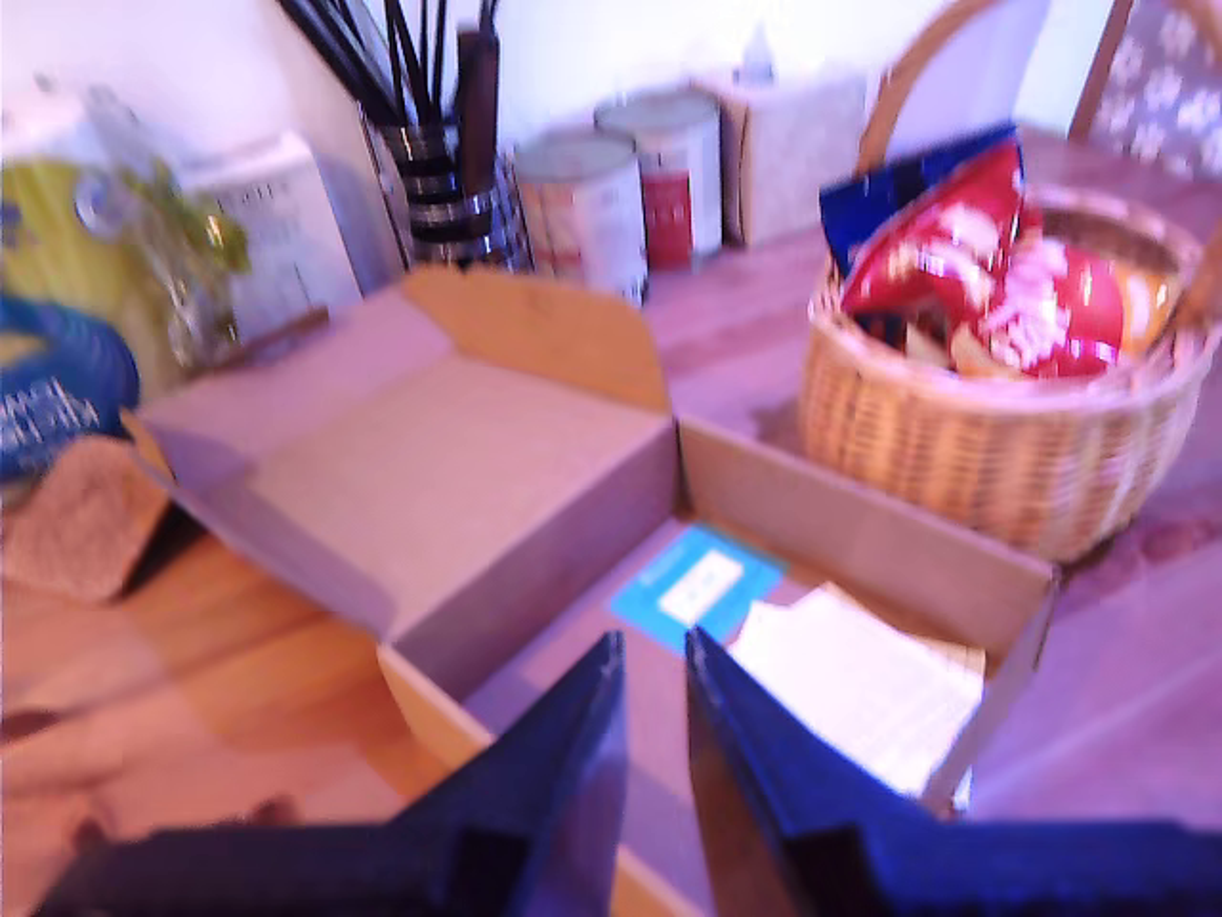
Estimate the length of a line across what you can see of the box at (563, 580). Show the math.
Actual span ≈ 20.5 cm
Endpoints: (449, 765), (669, 409)
Span in pixels = √((669 − 449)² + (765 − 409)²) = 418 px
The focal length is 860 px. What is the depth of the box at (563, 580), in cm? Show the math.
Distance = focal length × actual span ÷ span in pixels = 860 × 20.5 ÷ 418 = 42.2 cm
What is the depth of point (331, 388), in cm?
49.8
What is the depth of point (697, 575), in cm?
45.2
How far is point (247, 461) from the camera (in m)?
0.46
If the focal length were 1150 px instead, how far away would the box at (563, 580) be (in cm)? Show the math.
Distance = focal length × actual span ÷ span in pixels = 1150 × 20.5 ÷ 418 = 56.4 cm
